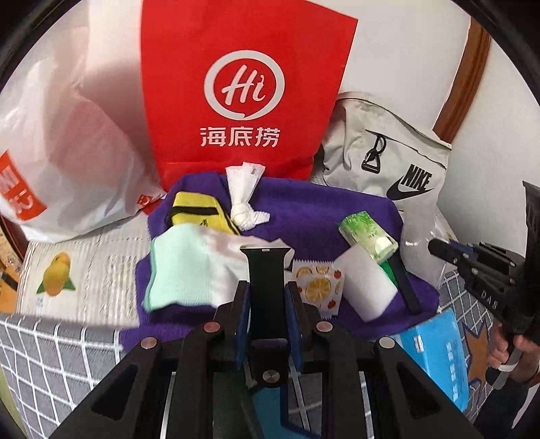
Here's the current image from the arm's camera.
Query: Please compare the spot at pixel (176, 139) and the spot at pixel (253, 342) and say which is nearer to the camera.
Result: the spot at pixel (253, 342)
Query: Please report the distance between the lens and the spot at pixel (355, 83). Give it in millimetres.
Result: 301mm
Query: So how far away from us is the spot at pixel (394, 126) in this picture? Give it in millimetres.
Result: 253mm
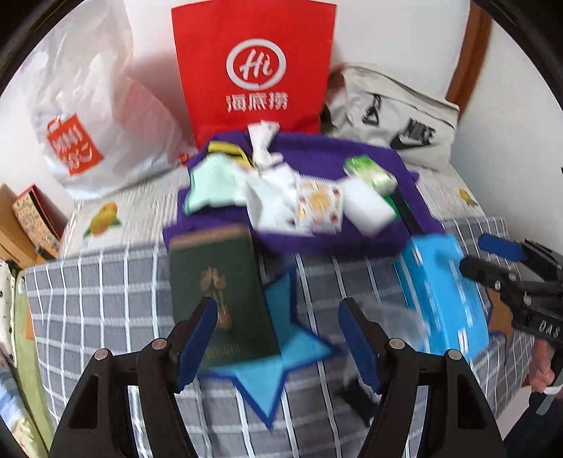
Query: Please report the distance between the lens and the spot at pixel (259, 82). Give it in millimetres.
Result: 255mm
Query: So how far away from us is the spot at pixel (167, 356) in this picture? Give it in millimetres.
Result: 66mm
